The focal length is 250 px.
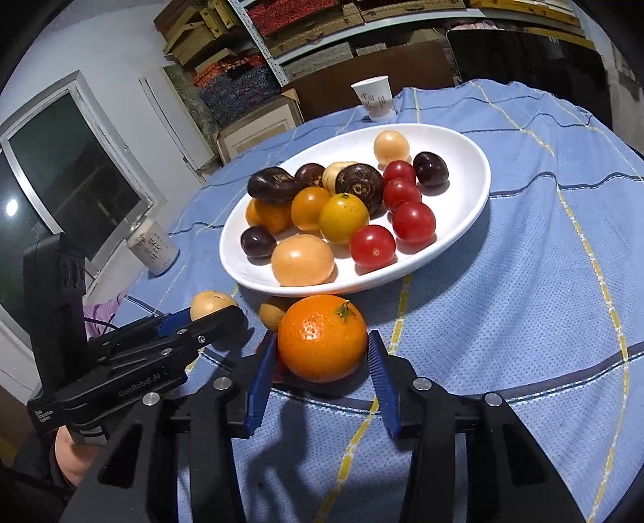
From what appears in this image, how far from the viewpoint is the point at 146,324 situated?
162 millimetres

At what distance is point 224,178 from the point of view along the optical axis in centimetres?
53.6

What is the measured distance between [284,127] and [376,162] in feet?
3.933

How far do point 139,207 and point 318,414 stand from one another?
1.521 m

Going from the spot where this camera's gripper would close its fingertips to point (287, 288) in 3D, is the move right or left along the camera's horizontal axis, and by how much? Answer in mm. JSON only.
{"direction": "left", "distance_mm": 22}

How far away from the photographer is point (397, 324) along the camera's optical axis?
0.139 metres

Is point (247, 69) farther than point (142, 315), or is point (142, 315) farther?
point (247, 69)

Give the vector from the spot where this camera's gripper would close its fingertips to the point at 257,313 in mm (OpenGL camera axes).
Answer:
(-55, 5, -65)

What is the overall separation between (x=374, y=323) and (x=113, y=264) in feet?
4.522

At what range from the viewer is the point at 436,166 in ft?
0.559

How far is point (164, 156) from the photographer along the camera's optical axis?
44.48 inches

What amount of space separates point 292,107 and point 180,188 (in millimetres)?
808

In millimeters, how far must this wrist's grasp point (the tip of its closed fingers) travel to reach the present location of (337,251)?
78

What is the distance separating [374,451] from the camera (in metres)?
0.094

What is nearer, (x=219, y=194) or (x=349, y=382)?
(x=349, y=382)

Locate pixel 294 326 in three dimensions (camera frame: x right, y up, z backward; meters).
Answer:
(-0.014, -0.025, -0.114)

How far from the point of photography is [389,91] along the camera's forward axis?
35.4cm

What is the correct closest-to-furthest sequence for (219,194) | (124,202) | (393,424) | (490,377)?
(393,424) → (490,377) → (219,194) → (124,202)

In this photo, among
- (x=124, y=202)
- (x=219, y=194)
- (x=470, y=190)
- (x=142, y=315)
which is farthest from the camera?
(x=124, y=202)

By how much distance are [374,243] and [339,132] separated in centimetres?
37.9

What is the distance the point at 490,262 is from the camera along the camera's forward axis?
0.132 metres

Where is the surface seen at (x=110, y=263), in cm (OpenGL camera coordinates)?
(-110.1, 5.6, -92.5)

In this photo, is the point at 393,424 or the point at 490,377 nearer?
the point at 393,424

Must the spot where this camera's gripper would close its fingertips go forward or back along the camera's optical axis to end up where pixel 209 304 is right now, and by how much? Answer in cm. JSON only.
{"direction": "forward", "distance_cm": 3.1}

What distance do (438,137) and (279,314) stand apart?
228 mm

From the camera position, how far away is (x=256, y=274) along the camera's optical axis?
19.4cm

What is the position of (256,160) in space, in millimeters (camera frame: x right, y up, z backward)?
(-159, 272, -531)
